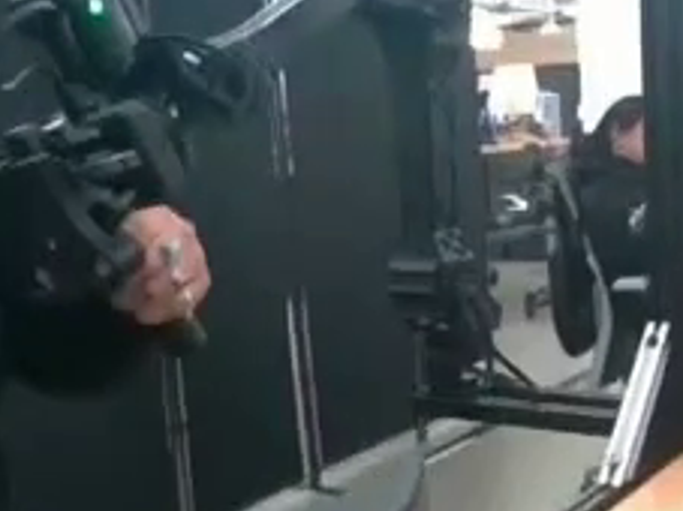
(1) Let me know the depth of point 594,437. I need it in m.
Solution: It's roughly 0.896 m from the lens.
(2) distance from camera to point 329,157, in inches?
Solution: About 149.2 in.
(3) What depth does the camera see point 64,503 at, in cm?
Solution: I'd say 310.7 cm.
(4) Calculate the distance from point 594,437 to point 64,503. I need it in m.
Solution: My estimate is 2.517 m.
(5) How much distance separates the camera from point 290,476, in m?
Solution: About 3.755 m.
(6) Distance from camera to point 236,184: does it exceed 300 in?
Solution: No.
